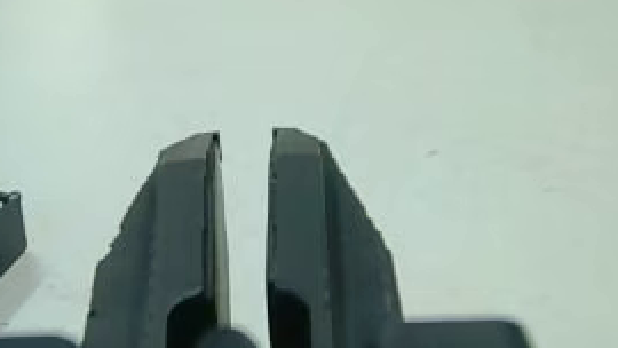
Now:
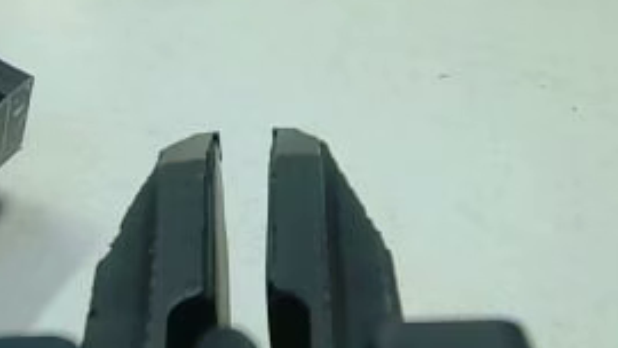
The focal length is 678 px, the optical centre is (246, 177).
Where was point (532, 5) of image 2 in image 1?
[522, 84]
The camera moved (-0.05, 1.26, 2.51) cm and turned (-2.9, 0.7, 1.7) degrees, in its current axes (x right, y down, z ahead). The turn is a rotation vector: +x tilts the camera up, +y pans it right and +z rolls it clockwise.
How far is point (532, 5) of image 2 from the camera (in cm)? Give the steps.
In image 1: (522, 84)
Lens distortion: small
Without the rotation = (522, 84) rotated by (2.9, -0.7, -1.7) degrees = (511, 41)
Disparity in y = 41 − 5 = 36 px
Pixels from centre = 41 − 177 = -136 px
Depth = (focal length × move down − pixels from centre × move ahead) ÷ disparity = (678 × 1.26 − (-136) × 2.51) ÷ 36 = (854.28 − (-341.36)) ÷ 36 = 1195.64 ÷ 36 = 33.2 cm
